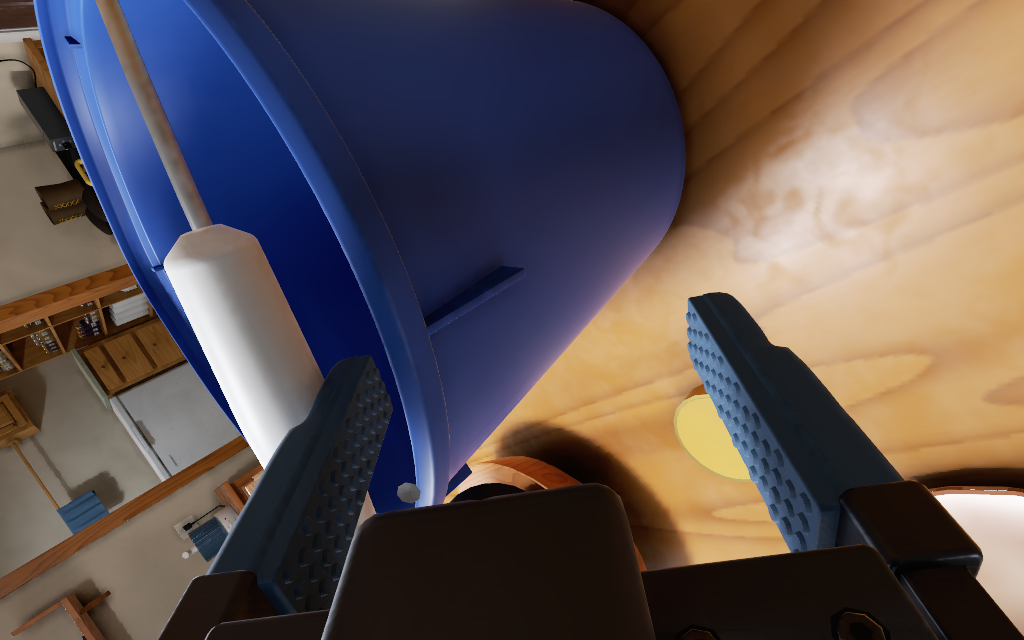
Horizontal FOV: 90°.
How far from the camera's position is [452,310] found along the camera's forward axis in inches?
6.05

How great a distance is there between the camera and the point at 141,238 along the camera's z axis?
0.322m

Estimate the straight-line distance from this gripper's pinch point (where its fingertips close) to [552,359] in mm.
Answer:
131

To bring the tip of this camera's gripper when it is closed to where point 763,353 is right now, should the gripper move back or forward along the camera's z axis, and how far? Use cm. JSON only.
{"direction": "back", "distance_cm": 3.3}

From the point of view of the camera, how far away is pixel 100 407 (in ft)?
16.204

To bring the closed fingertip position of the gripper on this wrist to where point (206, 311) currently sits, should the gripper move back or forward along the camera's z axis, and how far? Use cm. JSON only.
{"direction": "back", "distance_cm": 2.6}

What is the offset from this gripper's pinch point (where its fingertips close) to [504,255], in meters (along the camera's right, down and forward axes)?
(-0.007, -0.032, 0.055)

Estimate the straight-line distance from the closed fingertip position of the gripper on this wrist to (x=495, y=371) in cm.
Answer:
6.7

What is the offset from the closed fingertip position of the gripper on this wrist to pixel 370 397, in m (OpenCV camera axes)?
(-0.038, 0.009, -0.007)

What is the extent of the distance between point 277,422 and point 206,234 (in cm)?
4.2

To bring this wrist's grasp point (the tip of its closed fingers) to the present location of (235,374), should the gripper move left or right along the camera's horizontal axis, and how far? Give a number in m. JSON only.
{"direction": "left", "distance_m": 0.062}

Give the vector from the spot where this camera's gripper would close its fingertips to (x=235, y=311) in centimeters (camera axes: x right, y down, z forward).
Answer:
(-6.0, -1.1, -2.5)

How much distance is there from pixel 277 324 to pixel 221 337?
0.011m

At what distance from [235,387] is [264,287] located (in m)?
0.022

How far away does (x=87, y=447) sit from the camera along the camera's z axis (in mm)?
4791

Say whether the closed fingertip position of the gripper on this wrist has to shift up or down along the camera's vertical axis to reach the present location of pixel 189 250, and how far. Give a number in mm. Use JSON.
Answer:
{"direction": "up", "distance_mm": 22}

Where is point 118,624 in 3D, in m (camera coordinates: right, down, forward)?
(-1.748, 1.352, 2.275)

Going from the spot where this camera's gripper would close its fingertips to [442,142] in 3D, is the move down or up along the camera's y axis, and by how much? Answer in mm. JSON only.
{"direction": "up", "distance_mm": 66}

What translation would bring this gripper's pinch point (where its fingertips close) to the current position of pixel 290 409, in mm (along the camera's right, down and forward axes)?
(-53, 11, -15)

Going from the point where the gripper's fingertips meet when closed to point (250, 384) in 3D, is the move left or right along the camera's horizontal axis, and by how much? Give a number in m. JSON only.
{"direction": "left", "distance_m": 0.060}
